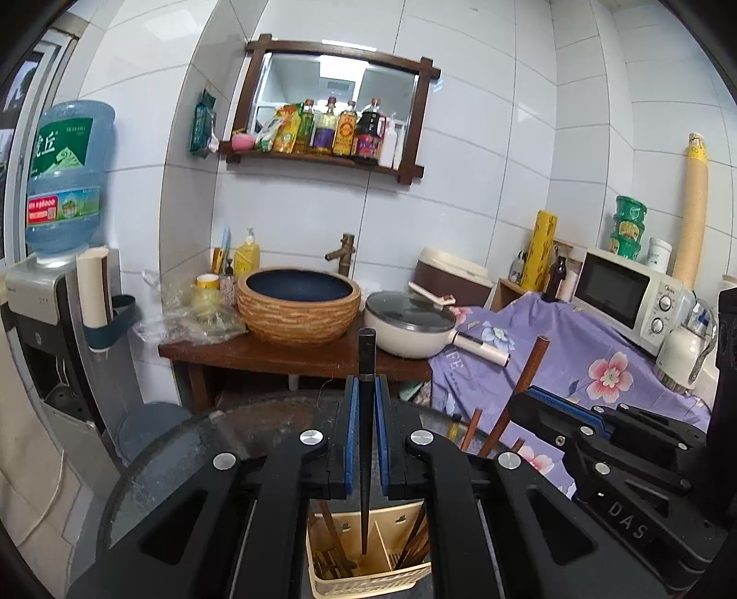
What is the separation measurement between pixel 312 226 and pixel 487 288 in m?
0.704

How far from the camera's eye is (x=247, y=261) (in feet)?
3.142

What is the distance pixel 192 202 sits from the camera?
0.741 meters

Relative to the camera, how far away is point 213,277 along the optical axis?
2.963ft

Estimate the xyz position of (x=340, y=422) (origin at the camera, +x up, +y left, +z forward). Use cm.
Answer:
(-3.8, 0.9, 9.0)

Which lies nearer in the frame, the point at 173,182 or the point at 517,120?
the point at 173,182

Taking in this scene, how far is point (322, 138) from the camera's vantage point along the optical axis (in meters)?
0.833

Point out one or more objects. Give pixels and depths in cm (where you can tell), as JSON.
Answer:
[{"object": "holder", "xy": [369, 569]}, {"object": "thin black chopstick", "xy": [366, 415], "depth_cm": 12.3}]

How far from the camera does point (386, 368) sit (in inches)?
30.02

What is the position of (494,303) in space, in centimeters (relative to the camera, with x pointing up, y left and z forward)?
(3.0, -61.5, 128.5)

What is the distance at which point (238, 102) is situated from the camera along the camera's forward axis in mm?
766

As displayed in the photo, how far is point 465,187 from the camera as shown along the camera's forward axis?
1.067m

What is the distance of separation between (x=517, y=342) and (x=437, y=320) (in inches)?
11.90

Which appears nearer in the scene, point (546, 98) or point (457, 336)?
point (457, 336)

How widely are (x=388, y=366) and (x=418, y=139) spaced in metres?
0.834

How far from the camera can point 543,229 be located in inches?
39.47

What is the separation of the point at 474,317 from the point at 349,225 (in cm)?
57.4

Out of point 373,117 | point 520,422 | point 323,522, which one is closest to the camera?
point 520,422
